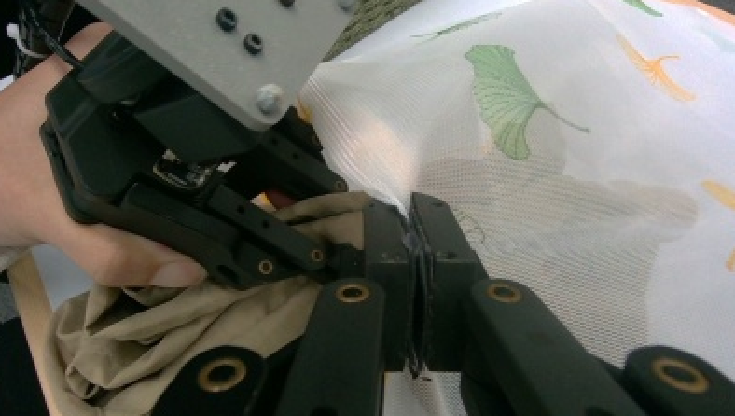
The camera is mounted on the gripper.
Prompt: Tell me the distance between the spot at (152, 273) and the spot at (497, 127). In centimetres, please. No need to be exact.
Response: 19 centimetres

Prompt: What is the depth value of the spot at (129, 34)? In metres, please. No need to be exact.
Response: 0.08 metres

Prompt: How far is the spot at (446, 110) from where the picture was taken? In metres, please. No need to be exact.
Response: 0.23 metres

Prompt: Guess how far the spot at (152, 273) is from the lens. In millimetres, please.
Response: 152 millimetres

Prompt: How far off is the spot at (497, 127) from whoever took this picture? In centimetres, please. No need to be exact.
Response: 24 centimetres

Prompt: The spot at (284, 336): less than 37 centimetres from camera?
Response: yes

